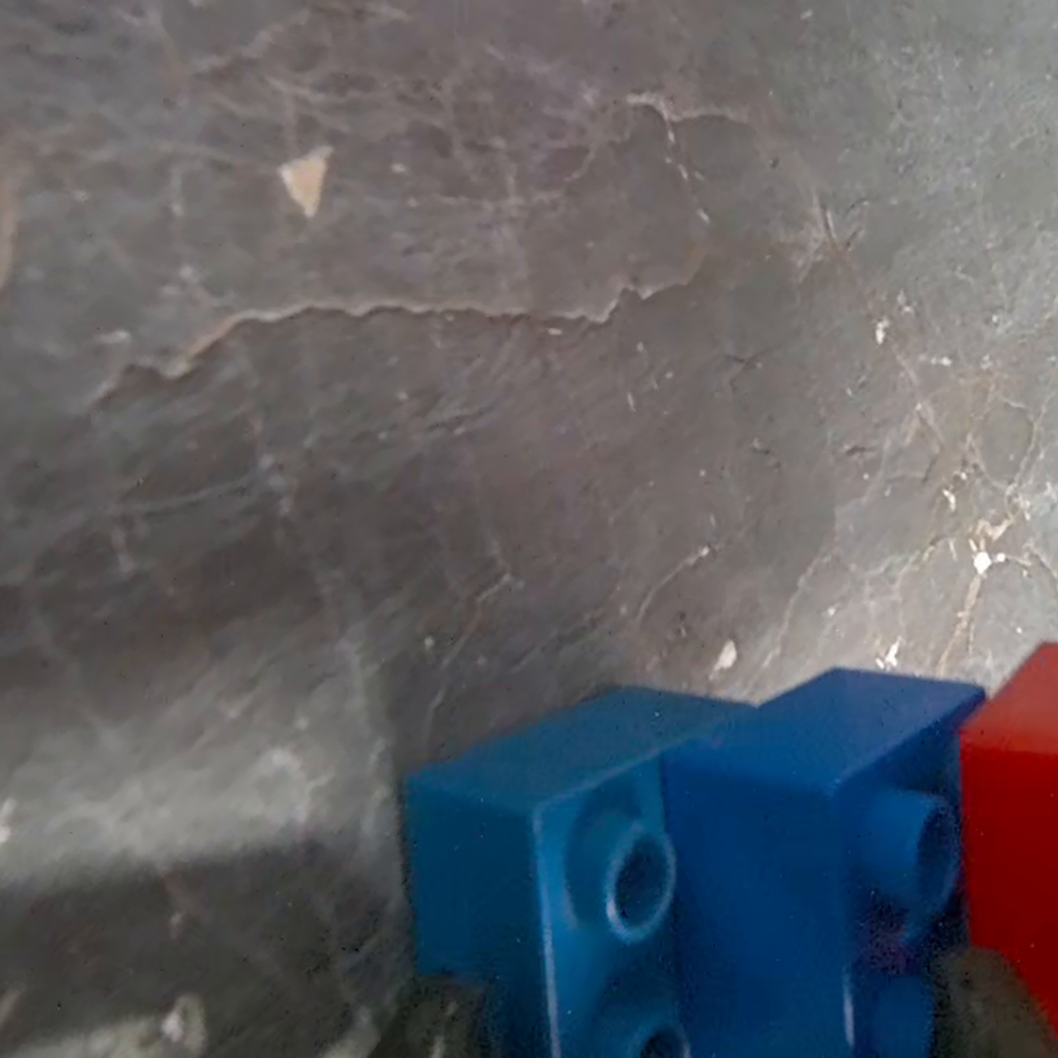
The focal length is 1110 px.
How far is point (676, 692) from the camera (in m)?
0.123
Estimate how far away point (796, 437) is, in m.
0.156
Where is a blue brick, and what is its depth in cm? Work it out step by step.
Position in the image: (546, 882)
Opposite edges: (413, 913), (674, 950)
Span in pixels = sqrt((674 - 413)^2 + (950 - 913)^2) = 264 px
Physical span: about 2.5 cm
Depth = focal length * physical span / span in pixels = 1110 * 2.5 / 264 = 10.5 cm
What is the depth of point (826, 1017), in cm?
9.8
